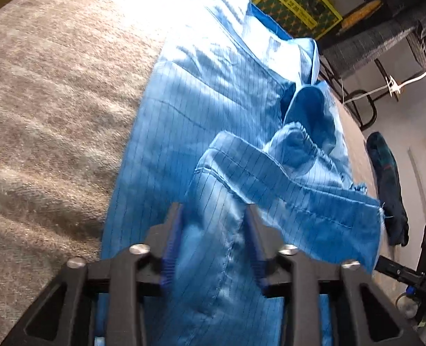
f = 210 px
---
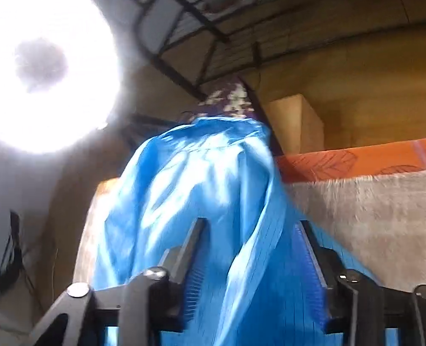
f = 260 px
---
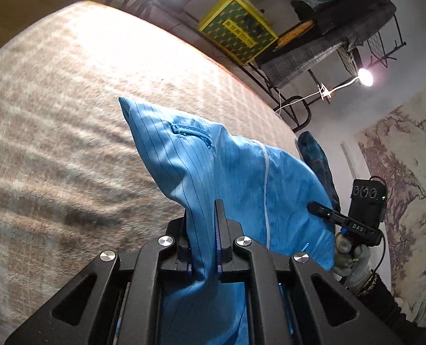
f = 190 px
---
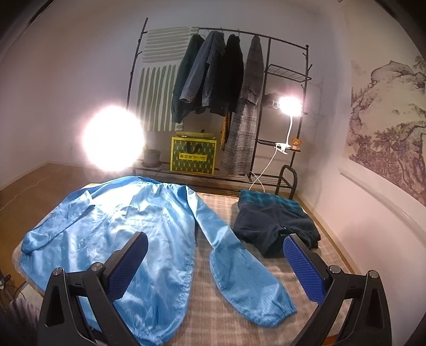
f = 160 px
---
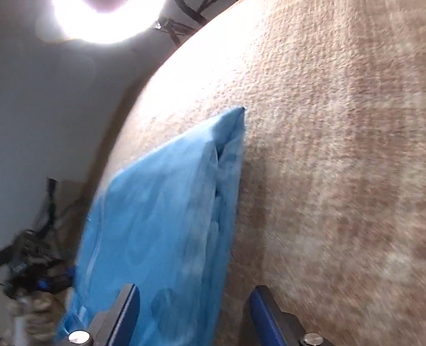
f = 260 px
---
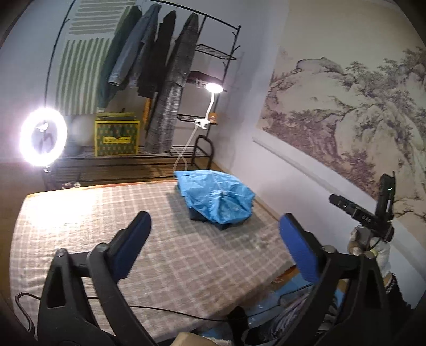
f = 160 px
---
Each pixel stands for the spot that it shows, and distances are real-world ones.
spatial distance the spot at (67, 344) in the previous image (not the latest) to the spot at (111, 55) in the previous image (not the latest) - 270.4 cm.
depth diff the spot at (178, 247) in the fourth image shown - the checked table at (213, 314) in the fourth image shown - 15.3 cm.
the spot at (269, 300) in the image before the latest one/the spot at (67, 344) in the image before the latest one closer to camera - The spot at (67, 344) in the image before the latest one.
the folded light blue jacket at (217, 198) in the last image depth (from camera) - 67.1 cm.
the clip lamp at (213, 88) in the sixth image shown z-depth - 102.3 cm.
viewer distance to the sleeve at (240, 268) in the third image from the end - 35.5 cm.
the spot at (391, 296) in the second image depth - 6.0 cm.
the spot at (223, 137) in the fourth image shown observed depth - 111.1 cm.
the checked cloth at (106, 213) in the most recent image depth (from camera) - 52.7 cm.
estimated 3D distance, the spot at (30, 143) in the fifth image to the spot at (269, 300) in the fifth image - 255.3 cm.
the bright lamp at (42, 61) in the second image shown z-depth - 31.7 cm.
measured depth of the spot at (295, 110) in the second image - 45.4 cm.
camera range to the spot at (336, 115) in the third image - 149.9 cm.
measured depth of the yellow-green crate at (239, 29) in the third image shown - 74.4 cm.
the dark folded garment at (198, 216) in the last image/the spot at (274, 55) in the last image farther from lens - The spot at (274, 55) in the last image.
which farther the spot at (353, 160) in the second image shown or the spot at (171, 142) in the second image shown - The spot at (171, 142) in the second image shown.
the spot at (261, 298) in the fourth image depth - 27.7 cm.
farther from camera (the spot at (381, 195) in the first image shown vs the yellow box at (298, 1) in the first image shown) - The yellow box at (298, 1) in the first image shown.
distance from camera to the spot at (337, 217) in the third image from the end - 102.6 cm.
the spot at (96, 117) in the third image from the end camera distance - 148.3 cm.
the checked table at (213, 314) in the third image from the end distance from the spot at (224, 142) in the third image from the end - 102.4 cm.
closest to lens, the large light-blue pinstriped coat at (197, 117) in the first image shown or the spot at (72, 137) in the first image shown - The spot at (72, 137) in the first image shown.
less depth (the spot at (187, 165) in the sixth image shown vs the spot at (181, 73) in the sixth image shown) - The spot at (181, 73) in the sixth image shown.
